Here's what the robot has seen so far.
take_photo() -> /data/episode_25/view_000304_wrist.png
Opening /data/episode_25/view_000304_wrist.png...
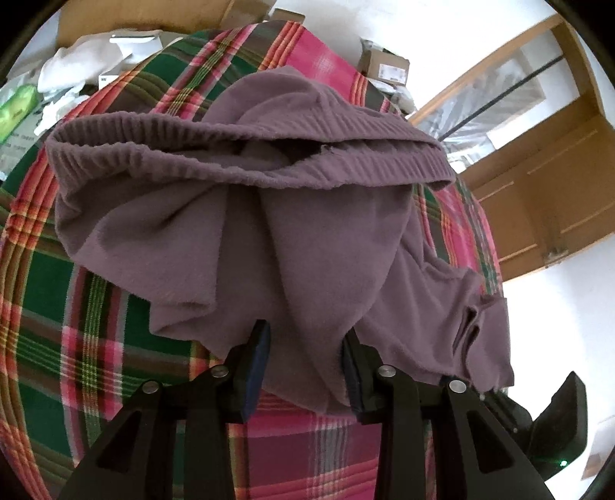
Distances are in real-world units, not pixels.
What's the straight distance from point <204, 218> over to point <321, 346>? ~8.4 cm
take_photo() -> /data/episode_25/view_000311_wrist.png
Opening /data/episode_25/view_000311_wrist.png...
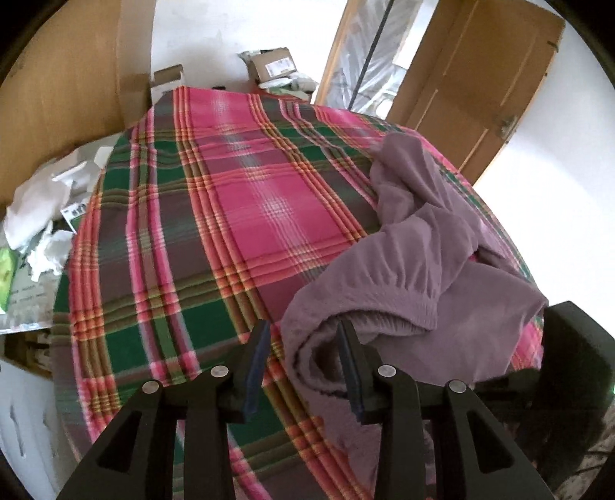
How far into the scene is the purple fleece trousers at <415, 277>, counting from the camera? 18.4 cm from the camera.
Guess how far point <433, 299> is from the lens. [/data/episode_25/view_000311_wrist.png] About 19.7 cm.
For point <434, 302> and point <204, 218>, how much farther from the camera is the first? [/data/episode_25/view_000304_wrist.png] My estimate is 8.3 cm.
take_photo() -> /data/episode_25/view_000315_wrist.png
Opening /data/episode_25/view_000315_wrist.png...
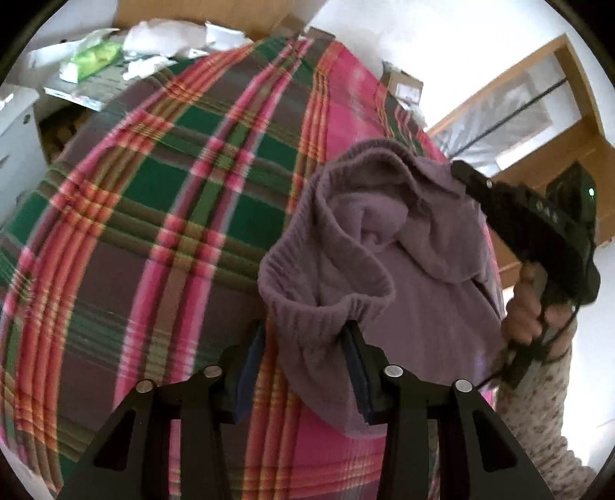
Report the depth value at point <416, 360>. 18.7 cm, roughly.
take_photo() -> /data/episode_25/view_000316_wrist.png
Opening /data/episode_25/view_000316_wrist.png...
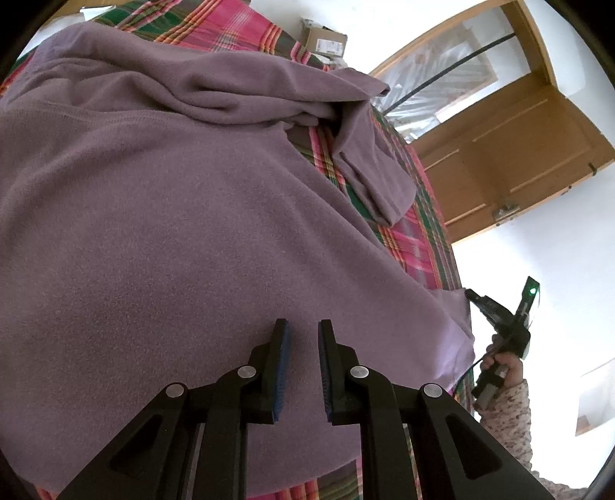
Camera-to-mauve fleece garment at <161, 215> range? Depth: 9.9 cm.
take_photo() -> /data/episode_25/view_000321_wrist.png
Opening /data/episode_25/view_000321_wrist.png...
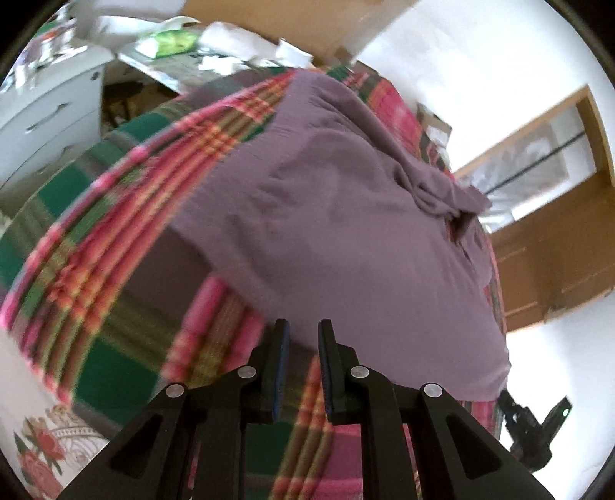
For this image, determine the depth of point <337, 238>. Maybe 16.3 cm.
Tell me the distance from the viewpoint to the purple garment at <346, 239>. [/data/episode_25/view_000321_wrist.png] Estimated at 16.9 cm.
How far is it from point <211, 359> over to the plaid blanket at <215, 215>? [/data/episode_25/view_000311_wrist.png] Around 14.1 cm.
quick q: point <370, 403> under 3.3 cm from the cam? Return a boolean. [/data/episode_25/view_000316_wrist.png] false
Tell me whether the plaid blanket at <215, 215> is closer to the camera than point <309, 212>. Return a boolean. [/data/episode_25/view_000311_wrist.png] true
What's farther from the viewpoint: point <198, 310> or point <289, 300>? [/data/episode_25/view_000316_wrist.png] point <289, 300>
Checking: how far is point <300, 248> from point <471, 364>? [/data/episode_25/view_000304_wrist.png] Straight line: 23.4 cm.
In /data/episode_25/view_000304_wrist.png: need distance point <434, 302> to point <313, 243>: Around 13.6 cm.
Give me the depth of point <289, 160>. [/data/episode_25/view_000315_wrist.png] Close to 19.5 cm.
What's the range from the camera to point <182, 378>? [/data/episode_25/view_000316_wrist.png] It's about 8.4 cm away.
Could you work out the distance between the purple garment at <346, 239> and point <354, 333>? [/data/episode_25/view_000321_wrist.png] I'd say 6.6 cm.
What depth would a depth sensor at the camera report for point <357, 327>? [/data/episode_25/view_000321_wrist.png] Roughly 15.2 cm from the viewpoint.
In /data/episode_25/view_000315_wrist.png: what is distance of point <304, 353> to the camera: About 12.6 cm from the camera.
